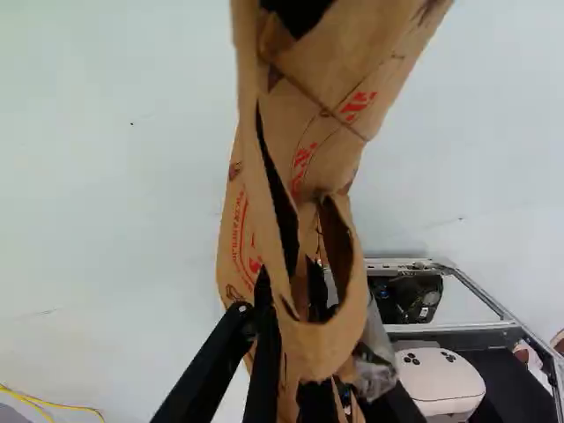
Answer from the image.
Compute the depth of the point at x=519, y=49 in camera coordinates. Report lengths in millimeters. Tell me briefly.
Approximately 503 mm.

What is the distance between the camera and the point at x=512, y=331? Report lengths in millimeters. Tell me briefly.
Maybe 441 mm.

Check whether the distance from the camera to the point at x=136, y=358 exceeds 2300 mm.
no

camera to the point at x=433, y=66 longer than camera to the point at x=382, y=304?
no

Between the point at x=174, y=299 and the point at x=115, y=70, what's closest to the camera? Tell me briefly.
the point at x=115, y=70

